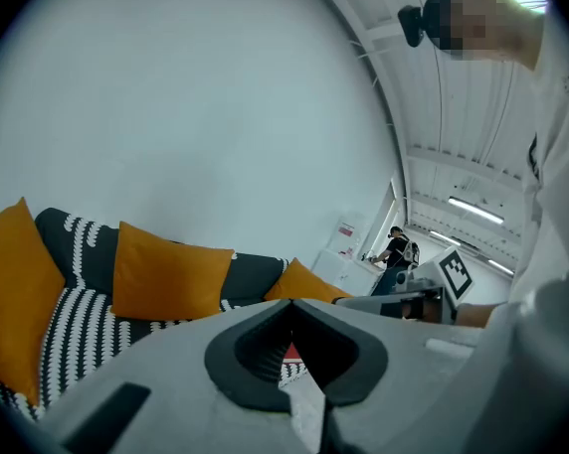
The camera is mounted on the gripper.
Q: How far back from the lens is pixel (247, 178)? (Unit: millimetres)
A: 836 mm
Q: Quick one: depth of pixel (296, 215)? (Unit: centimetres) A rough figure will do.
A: 120 cm
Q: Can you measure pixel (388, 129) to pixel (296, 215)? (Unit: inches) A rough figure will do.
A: 82 in
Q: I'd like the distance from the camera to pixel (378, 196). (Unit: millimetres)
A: 2221 mm
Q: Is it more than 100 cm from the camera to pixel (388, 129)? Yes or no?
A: yes
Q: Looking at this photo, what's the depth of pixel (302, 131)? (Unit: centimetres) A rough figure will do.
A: 94 cm
